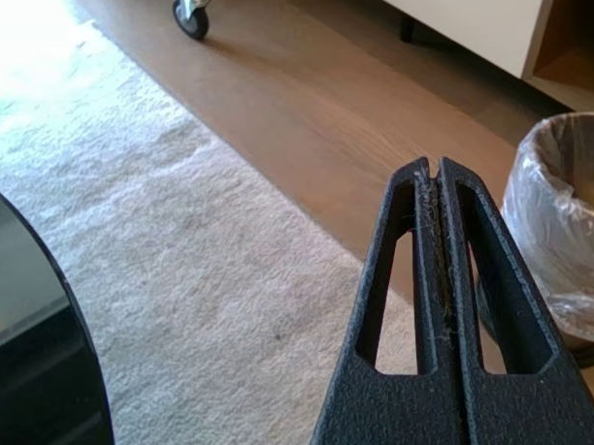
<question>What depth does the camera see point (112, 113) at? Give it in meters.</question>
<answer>It's about 1.285 m away.</answer>
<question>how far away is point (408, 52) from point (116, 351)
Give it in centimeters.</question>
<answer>About 90.5 cm, straight-line.</answer>
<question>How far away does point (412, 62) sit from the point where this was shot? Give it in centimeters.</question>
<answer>The camera is 140.1 cm from point (412, 62).</answer>
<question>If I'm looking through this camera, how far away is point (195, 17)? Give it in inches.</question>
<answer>Roughly 56.5 in.</answer>
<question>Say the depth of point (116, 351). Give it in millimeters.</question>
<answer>Roughly 925 mm from the viewpoint.</answer>
